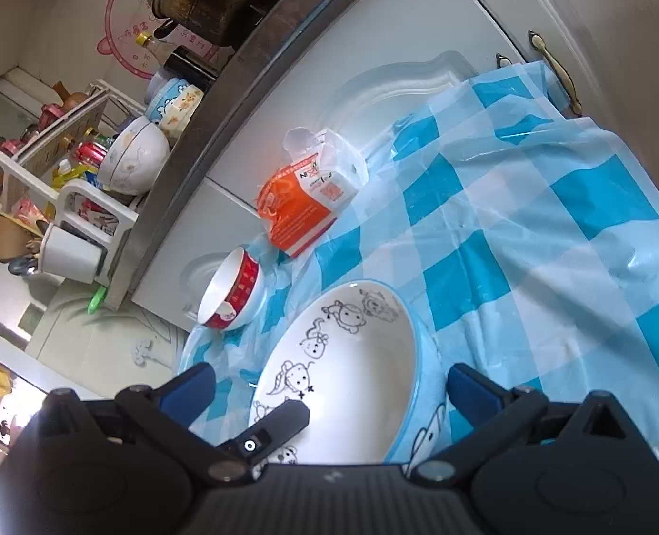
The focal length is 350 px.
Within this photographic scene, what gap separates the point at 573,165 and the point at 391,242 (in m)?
0.149

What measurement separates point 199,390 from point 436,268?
16.2cm

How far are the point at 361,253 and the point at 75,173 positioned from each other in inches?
19.30

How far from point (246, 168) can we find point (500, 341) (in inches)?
14.06

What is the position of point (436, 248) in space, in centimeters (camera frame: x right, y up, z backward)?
(7.1, 1.3, -22.8)

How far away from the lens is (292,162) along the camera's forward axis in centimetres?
35.0

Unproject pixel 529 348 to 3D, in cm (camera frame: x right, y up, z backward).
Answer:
(9.1, -3.6, -14.0)

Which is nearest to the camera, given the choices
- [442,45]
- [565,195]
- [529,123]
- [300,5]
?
[565,195]

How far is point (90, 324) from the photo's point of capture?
0.621 meters

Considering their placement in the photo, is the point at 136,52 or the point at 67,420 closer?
the point at 67,420

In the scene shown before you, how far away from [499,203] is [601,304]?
10.1 centimetres

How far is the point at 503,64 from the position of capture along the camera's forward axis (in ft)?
0.954

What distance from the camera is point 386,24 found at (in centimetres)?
28.3

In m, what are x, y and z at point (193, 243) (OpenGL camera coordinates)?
(-0.208, 0.037, -0.514)

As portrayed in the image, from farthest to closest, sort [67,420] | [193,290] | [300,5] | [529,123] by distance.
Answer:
1. [193,290]
2. [300,5]
3. [529,123]
4. [67,420]

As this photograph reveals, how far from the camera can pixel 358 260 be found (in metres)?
0.294

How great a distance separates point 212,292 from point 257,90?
9.90 inches

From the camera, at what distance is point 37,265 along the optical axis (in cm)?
46.4

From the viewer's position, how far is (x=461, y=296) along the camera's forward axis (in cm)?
19.1

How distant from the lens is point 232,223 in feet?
1.582

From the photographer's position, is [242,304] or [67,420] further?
[242,304]

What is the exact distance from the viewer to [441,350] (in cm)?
18.2
